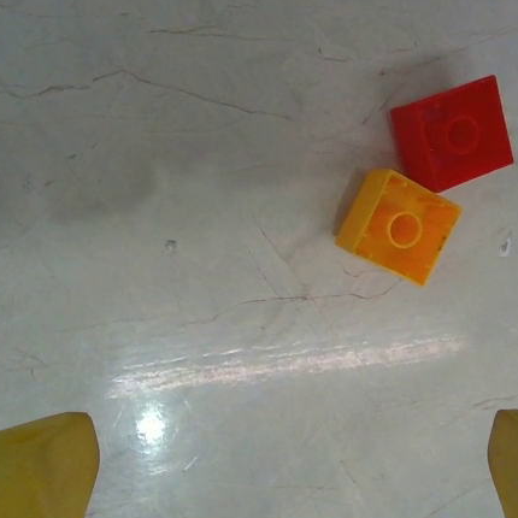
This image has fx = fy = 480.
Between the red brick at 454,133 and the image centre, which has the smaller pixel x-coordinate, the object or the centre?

the centre

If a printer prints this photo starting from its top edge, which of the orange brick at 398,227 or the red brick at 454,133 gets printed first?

the red brick

